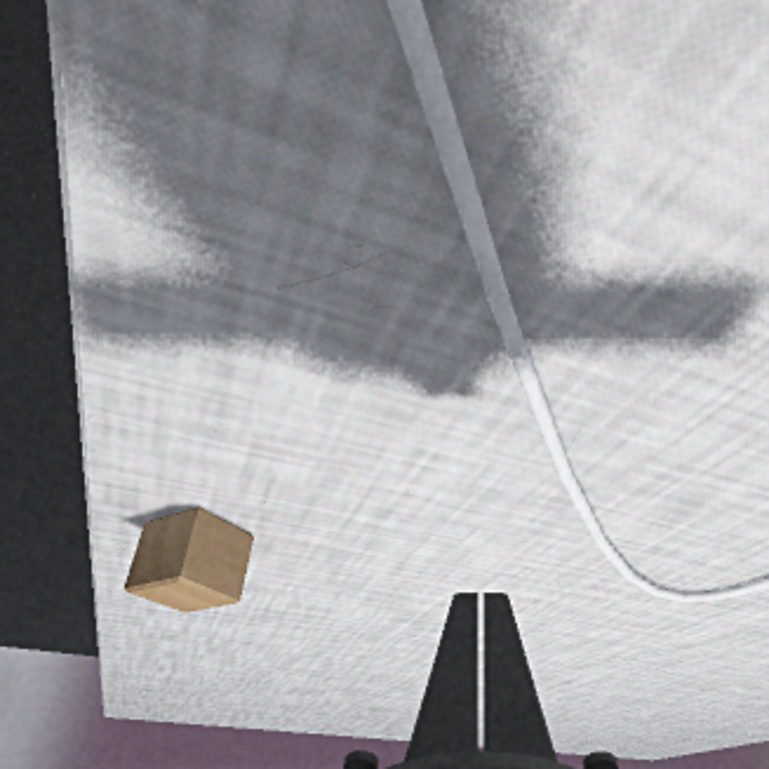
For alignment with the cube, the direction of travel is left.
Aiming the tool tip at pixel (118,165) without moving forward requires 6.4 centimeters to the left and 8.9 centimeters up.
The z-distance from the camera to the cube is 21.7 centimeters.
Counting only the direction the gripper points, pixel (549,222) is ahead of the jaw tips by 2.1 centimeters.
